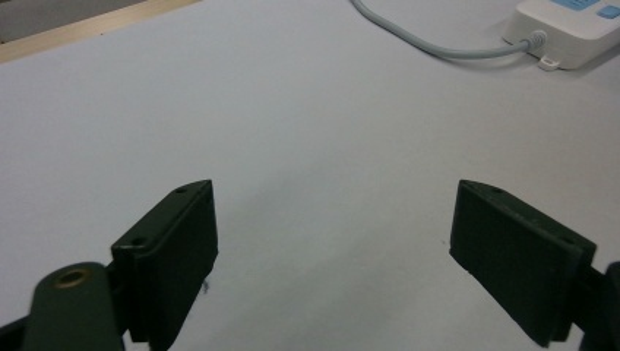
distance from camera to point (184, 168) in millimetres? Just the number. 218
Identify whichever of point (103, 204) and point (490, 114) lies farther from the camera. point (490, 114)
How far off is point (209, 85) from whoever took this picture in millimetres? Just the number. 273
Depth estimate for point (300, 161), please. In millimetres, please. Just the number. 219
